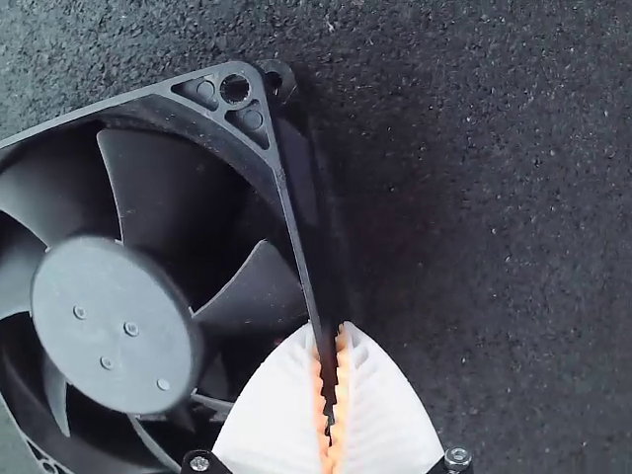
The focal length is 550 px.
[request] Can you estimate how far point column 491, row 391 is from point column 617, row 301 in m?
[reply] ~0.045 m
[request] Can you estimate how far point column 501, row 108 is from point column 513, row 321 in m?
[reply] ~0.056 m
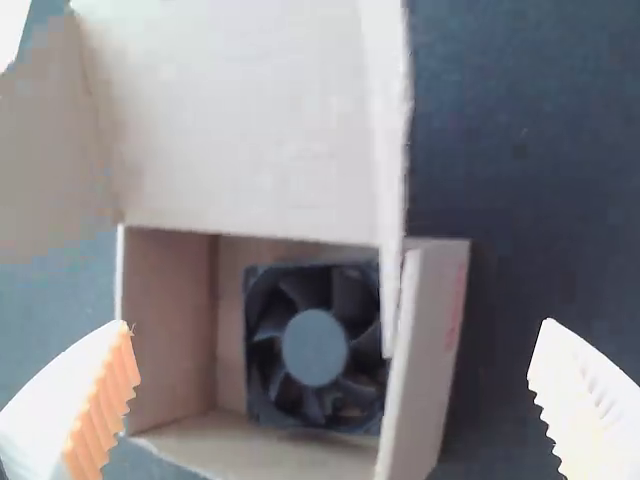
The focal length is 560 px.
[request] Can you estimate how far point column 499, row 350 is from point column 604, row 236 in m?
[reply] ~0.086 m
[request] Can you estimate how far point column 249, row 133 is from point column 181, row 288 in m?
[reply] ~0.143 m
